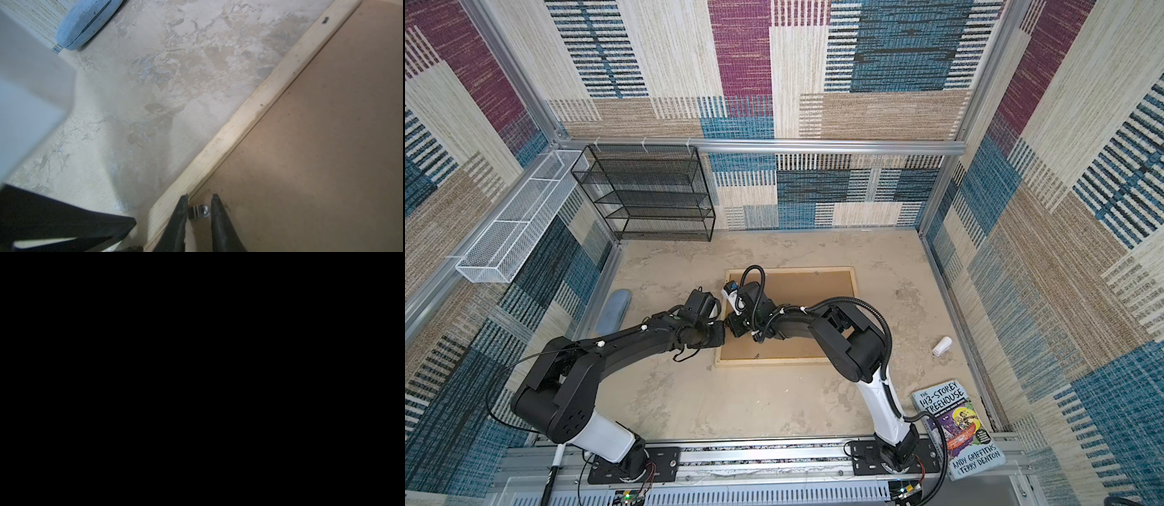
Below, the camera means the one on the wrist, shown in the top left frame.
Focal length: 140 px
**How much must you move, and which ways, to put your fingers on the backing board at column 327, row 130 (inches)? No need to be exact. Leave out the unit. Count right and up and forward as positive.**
3, 2, 1

